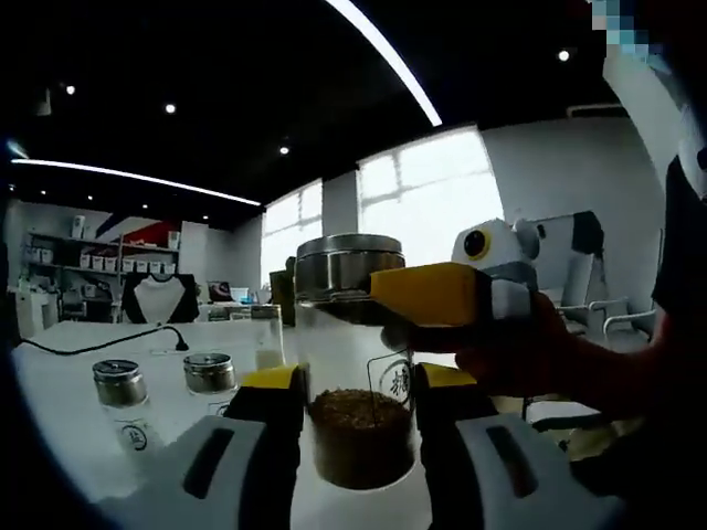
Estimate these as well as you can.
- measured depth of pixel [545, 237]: 1.54 m.
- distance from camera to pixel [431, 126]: 2.37 m.
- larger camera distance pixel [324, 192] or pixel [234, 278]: Pixel [234, 278].
